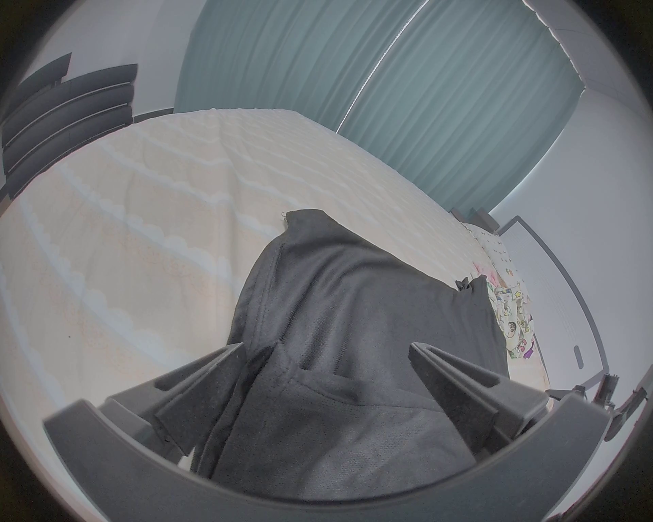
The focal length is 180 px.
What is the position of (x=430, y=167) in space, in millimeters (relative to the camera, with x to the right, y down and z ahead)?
(907, -814, 1275)

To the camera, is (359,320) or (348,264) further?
(348,264)

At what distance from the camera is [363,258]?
0.221 m

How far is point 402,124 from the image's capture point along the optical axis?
1077 mm

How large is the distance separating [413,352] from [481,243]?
57.48 inches

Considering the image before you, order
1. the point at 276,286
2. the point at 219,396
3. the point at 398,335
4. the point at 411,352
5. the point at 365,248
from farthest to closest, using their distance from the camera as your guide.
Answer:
the point at 365,248 > the point at 398,335 > the point at 276,286 > the point at 411,352 > the point at 219,396

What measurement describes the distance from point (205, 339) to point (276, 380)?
0.054 meters

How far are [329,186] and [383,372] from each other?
31.9cm

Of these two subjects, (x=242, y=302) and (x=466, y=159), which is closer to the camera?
(x=242, y=302)

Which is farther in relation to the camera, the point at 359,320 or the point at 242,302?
the point at 359,320

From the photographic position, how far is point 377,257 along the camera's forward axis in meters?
0.234

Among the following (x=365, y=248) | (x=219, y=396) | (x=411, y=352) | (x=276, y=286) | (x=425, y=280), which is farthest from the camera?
(x=425, y=280)

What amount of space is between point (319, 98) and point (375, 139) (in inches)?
21.07

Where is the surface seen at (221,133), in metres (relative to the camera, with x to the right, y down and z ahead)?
(-0.220, -0.273, 0.292)

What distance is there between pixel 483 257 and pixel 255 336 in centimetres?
126.0

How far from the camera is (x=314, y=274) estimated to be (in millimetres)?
170

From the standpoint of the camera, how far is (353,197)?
35.4 centimetres

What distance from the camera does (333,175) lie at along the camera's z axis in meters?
0.387

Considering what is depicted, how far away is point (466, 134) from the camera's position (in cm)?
100.8

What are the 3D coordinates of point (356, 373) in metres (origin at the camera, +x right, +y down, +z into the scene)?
(0.026, 0.091, 0.127)

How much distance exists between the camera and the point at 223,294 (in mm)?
122

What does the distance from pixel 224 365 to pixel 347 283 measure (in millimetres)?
139

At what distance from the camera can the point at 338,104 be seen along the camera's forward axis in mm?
1040
